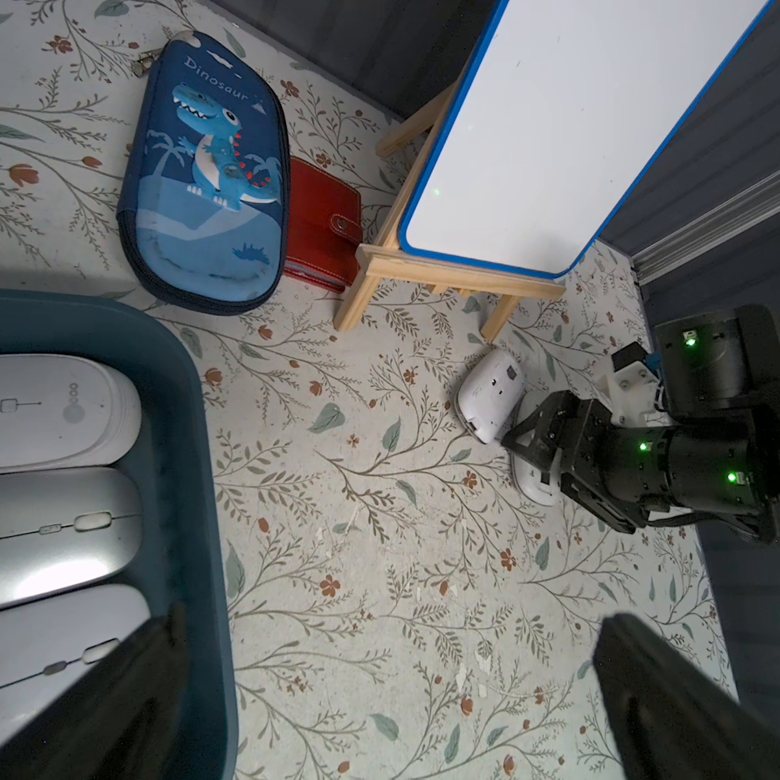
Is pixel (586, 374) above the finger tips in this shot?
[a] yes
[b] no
a
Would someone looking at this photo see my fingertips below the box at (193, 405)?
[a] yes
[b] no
a
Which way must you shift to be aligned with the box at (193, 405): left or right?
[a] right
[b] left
b
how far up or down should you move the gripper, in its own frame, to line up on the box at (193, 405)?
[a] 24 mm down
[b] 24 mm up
a
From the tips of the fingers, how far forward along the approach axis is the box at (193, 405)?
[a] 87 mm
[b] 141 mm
b
